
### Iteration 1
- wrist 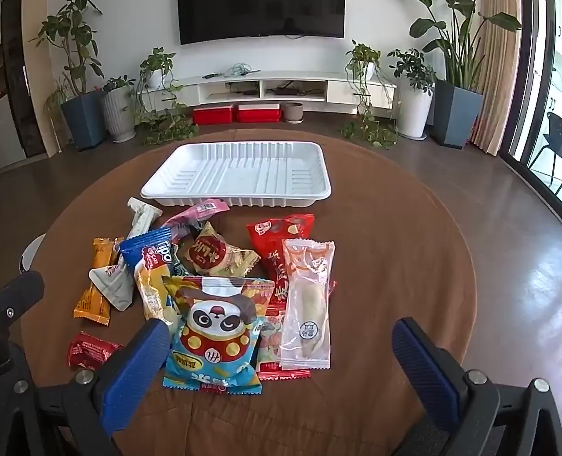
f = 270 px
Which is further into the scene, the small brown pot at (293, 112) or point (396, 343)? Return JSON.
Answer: {"estimate": "small brown pot at (293, 112)"}

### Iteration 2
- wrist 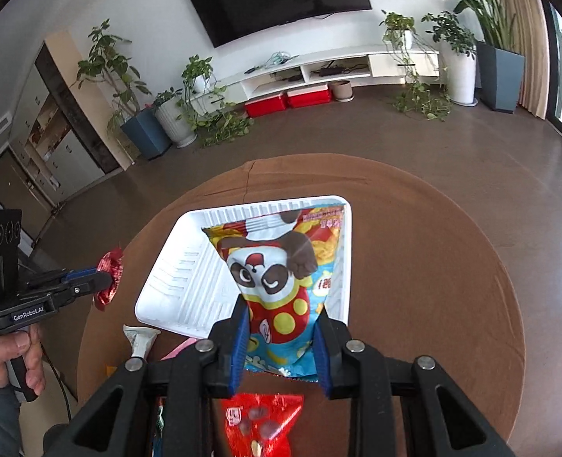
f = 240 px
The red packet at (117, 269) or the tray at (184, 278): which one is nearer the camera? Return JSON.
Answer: {"estimate": "red packet"}
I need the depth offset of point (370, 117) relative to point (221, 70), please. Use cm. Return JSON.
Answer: {"estimate_cm": -33.3}

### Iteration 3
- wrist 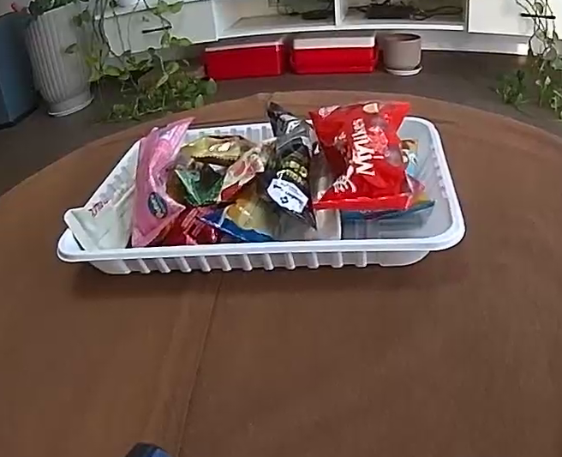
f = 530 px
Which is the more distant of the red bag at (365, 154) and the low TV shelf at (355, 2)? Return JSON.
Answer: {"estimate": "low TV shelf"}
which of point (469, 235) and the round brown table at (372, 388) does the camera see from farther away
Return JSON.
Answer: {"estimate": "point (469, 235)"}
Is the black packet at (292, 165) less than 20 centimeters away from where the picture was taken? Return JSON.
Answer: {"estimate": false}
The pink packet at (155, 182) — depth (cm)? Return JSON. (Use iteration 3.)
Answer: {"estimate_cm": 37.6}
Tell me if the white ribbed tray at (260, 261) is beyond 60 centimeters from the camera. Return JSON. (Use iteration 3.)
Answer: {"estimate": false}
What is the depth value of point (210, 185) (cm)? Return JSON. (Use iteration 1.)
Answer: {"estimate_cm": 41.0}
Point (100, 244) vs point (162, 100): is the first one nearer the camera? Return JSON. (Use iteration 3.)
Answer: {"estimate": true}
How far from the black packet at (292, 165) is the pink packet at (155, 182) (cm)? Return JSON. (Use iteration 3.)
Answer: {"estimate_cm": 10.2}
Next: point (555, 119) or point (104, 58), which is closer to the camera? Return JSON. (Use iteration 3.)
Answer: {"estimate": "point (555, 119)"}
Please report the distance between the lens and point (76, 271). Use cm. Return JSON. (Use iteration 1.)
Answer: {"estimate_cm": 27.5}
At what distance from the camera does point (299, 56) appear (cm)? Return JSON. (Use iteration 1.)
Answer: {"estimate_cm": 184.7}
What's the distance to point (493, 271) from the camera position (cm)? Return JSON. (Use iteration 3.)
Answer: {"estimate_cm": 30.7}
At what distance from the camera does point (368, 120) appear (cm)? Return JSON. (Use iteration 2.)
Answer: {"estimate_cm": 134.2}
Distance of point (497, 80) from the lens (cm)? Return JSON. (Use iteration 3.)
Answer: {"estimate_cm": 181.8}
